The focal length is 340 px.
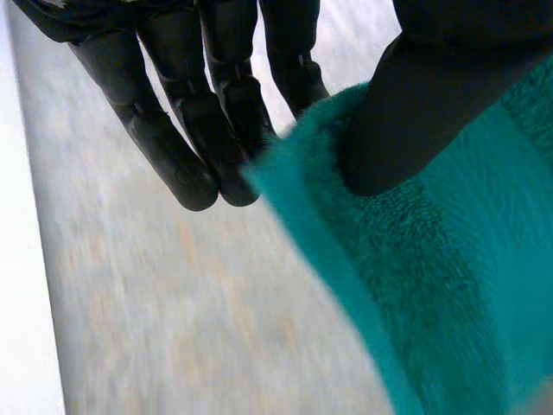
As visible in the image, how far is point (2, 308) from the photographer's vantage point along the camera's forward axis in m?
0.434

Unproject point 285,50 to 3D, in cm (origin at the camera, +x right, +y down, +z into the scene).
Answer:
(0.3, -6.6, 13.9)

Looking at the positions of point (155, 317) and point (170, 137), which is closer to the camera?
point (170, 137)

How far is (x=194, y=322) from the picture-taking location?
0.487 m

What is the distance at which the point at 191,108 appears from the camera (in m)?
0.126

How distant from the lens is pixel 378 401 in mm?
454

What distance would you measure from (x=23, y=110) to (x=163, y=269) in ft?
1.243

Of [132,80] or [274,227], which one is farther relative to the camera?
[274,227]

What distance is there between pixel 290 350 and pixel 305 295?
8.0cm

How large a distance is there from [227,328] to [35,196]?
0.368 m

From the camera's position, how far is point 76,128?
0.573m

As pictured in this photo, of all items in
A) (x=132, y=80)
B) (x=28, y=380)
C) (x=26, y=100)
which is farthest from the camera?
(x=26, y=100)

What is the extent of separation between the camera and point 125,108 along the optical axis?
11.9cm

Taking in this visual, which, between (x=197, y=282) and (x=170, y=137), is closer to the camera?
(x=170, y=137)

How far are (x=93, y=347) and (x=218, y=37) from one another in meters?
0.487

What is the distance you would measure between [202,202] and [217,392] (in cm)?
42.4

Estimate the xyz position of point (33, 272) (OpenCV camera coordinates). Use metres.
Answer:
(-0.345, 0.088, 0.476)

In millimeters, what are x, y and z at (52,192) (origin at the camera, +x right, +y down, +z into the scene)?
(-357, -29, 534)

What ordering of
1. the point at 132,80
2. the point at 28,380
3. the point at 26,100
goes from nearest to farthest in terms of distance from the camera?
the point at 132,80 < the point at 28,380 < the point at 26,100

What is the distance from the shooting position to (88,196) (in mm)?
534

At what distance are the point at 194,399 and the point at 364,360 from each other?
238 millimetres

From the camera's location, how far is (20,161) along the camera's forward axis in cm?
52.5

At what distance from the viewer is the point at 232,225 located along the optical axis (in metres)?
0.536
